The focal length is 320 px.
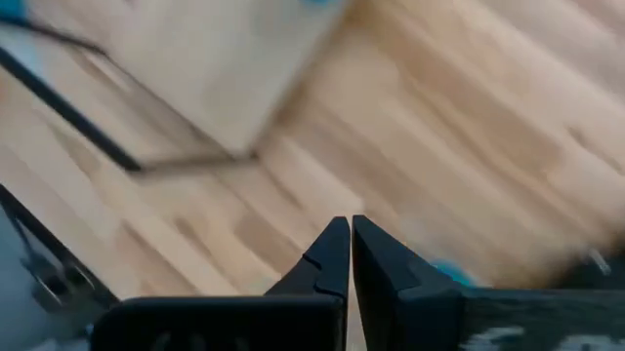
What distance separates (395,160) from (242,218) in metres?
0.190

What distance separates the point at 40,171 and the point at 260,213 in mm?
326

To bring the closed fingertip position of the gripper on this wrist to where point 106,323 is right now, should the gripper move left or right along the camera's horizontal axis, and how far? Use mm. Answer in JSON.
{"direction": "left", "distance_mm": 34}

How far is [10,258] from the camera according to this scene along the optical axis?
42.0 cm

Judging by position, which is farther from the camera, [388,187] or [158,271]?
[158,271]

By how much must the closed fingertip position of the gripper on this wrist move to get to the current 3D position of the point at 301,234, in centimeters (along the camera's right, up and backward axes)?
(-3.1, -4.9, -25.5)

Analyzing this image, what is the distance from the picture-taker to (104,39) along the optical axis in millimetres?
398

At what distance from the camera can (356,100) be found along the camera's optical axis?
340 mm

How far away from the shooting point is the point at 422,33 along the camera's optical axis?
321mm

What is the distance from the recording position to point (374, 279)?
0.072m

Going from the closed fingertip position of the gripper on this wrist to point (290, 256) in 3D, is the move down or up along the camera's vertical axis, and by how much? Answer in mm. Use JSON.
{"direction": "down", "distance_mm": 76}

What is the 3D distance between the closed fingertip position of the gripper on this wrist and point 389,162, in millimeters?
240

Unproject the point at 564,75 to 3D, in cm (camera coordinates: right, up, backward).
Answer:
(23.5, 9.6, -29.8)

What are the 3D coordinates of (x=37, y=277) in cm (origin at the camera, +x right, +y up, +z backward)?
(-34.8, -12.6, -38.6)

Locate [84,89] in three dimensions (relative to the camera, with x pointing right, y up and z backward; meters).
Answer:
(-0.307, 0.114, -0.409)

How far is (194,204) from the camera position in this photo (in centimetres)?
38.8

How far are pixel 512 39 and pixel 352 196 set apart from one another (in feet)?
0.728

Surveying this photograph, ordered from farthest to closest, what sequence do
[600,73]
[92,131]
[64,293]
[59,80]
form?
[59,80], [64,293], [600,73], [92,131]

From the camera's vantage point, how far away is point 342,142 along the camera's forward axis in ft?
1.137

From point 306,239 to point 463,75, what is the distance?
0.241m

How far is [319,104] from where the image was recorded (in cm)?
34.8

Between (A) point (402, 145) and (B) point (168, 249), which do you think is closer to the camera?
(A) point (402, 145)

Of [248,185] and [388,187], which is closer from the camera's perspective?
[388,187]

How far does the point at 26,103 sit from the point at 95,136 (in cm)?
36.0

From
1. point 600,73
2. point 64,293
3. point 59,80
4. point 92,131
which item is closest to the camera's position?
point 92,131

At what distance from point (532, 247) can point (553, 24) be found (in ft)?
0.711

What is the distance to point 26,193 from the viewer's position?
1.441ft
